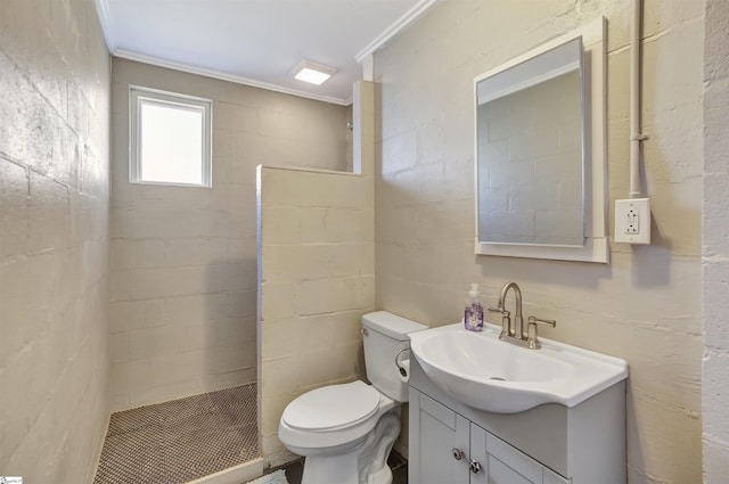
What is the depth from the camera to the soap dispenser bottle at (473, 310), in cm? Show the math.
Opposite edges: (475, 283), (473, 331)
Real size across the line of sight ≈ 20.6 cm
Apparent size = √((475 - 473)² + (331 - 283)²) = 48 px
Focal length ≈ 340 px
Distance = focal length · real size / apparent size = 340 · 20.6 / 48 = 145.9 cm
